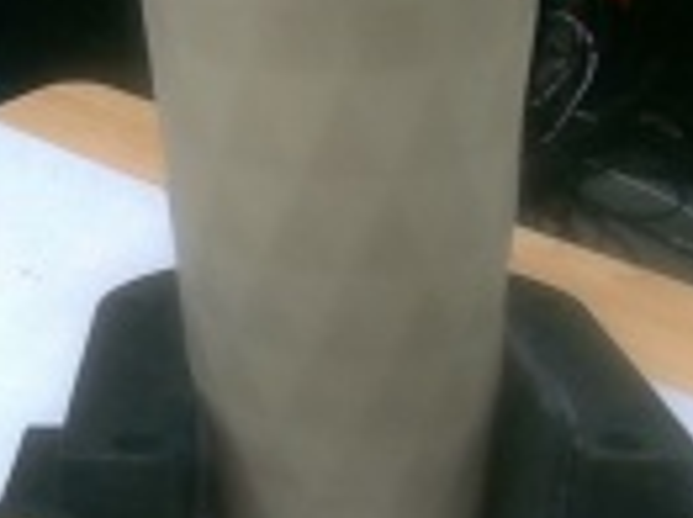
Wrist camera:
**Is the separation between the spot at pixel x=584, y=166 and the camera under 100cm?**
no

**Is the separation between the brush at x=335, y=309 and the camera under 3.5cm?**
no

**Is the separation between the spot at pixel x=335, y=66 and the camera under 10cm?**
yes

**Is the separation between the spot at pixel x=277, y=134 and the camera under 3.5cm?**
no

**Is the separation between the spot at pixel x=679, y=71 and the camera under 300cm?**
yes

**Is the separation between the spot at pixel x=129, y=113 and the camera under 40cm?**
no

